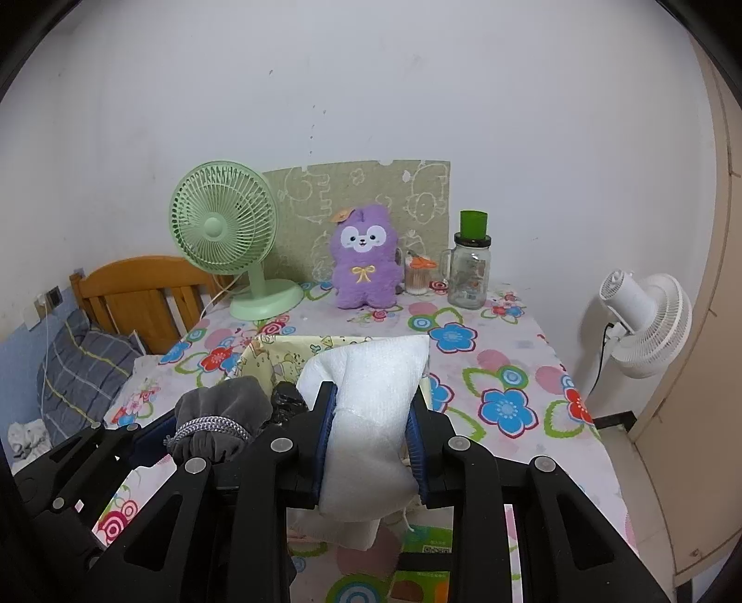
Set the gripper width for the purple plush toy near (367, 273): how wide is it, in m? 0.120m
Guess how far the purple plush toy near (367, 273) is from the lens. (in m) 0.538m
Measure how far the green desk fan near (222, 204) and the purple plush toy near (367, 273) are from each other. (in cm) 29.2cm
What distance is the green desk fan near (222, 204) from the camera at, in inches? 15.7in
